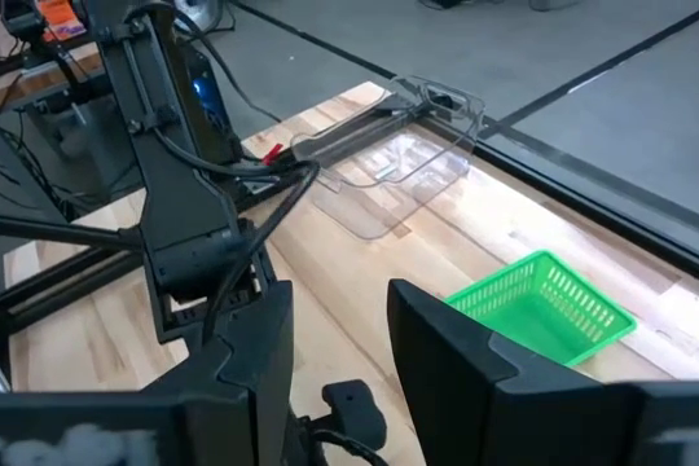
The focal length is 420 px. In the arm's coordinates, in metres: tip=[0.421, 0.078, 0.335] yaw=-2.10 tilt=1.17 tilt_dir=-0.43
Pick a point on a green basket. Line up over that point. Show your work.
Green basket: pixel (536, 303)
Going straight down, the gripper lands: below the image
Error right in the image ≈ 0.171 m
Error up in the image ≈ 0.217 m
Image right, in the arm's axes = (cos(yaw), sin(yaw)) = (cos(-2.10), sin(-2.10)) = (-0.505, -0.863)
Image up, in the arm's axes = (-sin(yaw), cos(yaw)) = (0.863, -0.505)
Move = error right · image right + error up · image up = 0.171 · (-0.505, -0.863) + 0.217 · (0.863, -0.505) = (0.101, -0.257) m
Target = tip + move = (0.421, 0.078) + (0.101, -0.257) = (0.522, -0.179) m
Distance to move = √(0.101² + (-0.257)²) = 0.276 m
Lined up before the move (within 0.02 m)? 0.276 ≥ 0.02, so no
